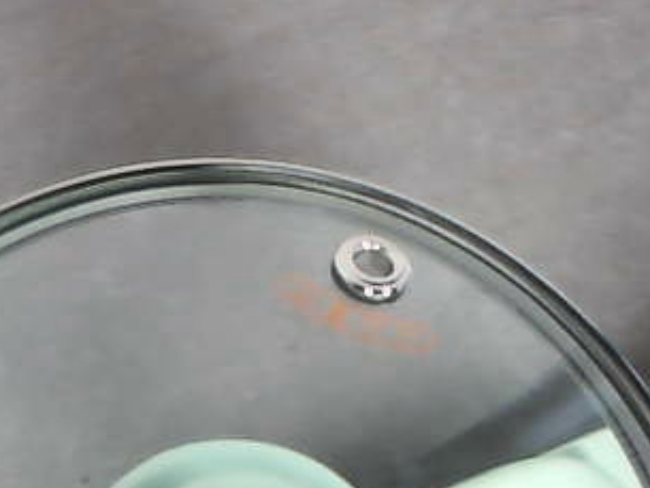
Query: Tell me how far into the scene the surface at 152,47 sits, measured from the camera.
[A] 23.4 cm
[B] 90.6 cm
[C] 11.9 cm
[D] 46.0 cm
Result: D
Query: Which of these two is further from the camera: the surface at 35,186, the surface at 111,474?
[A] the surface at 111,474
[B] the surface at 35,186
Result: B
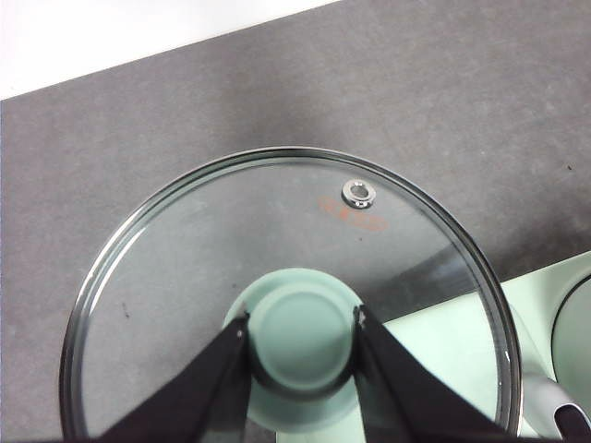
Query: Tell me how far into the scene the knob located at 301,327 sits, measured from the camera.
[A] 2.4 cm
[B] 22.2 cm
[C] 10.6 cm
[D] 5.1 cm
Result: C
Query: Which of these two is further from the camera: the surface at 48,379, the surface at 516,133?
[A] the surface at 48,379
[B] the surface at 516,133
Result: B
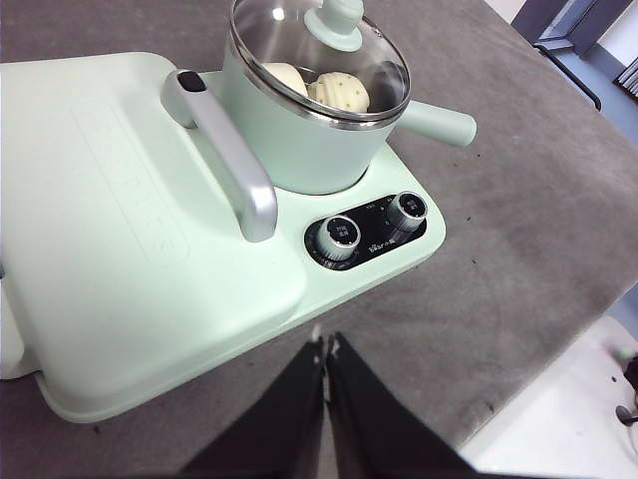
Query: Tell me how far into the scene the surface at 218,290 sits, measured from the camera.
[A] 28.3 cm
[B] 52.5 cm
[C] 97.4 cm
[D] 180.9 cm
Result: A
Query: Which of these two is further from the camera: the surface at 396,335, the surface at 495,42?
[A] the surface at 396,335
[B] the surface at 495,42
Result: B
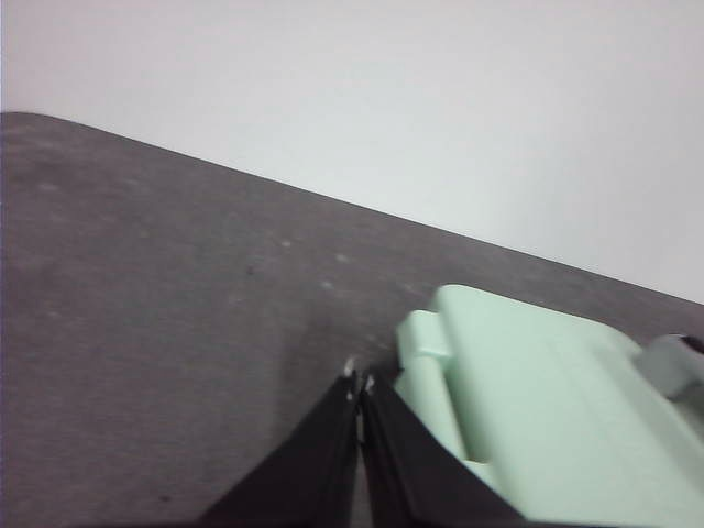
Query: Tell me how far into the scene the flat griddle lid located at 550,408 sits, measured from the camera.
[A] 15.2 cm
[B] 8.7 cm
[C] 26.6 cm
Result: C
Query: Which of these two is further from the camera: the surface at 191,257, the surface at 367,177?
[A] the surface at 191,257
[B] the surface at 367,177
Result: B
